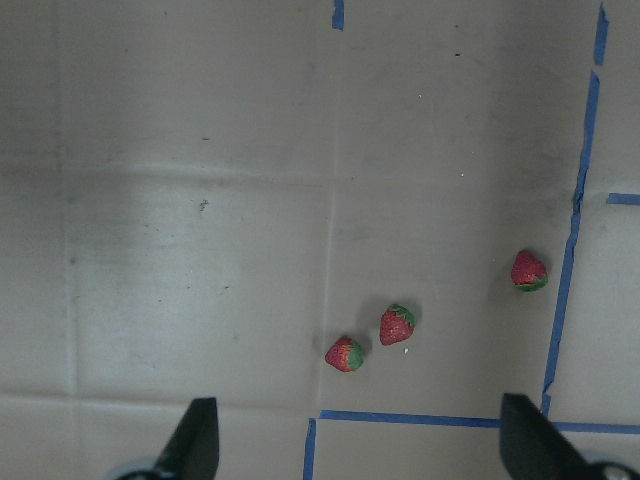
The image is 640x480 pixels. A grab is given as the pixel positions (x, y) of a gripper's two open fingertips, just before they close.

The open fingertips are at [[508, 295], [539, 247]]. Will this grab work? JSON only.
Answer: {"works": true}

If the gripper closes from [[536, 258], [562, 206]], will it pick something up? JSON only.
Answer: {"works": false, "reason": "finger_hits_object"}

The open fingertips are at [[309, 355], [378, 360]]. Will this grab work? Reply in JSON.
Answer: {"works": true}

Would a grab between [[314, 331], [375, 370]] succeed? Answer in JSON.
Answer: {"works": true}

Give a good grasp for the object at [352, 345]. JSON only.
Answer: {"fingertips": [[343, 326], [345, 372]]}

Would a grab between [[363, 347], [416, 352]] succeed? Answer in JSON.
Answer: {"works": false, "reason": "slips"}

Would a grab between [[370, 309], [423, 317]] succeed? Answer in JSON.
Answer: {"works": true}

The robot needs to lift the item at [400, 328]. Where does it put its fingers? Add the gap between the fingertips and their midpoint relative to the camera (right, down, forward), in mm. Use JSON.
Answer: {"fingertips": [[366, 334], [422, 309]], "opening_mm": 59, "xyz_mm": [70, 80, 454]}

